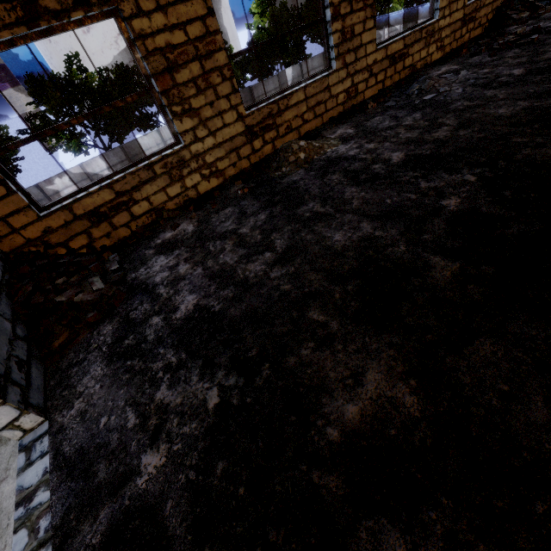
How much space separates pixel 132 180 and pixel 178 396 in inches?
175

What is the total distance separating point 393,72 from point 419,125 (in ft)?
12.7

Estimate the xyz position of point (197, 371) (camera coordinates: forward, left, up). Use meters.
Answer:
(2.89, 0.82, -1.01)

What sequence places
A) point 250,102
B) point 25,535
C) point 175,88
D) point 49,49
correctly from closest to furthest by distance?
point 25,535 → point 175,88 → point 250,102 → point 49,49

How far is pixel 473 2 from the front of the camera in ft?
29.8

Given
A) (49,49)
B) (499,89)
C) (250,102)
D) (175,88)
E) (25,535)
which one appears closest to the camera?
(25,535)

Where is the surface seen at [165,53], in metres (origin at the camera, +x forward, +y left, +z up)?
(4.88, 1.94, 3.92)

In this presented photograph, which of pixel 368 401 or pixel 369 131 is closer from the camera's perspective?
pixel 368 401

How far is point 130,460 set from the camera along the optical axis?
242 centimetres

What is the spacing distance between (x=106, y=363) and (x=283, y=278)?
2.39m

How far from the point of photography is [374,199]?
429cm

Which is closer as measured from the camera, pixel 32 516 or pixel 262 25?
pixel 32 516

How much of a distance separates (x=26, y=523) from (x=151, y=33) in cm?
657

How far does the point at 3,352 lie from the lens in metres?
3.05

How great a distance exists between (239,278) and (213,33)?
484 centimetres

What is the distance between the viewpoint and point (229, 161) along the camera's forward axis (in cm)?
639

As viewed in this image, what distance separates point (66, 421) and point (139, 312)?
144 cm

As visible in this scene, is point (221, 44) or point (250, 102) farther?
point (250, 102)

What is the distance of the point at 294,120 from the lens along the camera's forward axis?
6.94 metres

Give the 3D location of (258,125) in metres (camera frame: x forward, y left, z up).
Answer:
(6.45, 0.39, 3.52)

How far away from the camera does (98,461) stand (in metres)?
2.49

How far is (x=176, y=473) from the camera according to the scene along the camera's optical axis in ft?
7.33

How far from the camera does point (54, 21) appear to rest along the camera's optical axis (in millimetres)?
3971
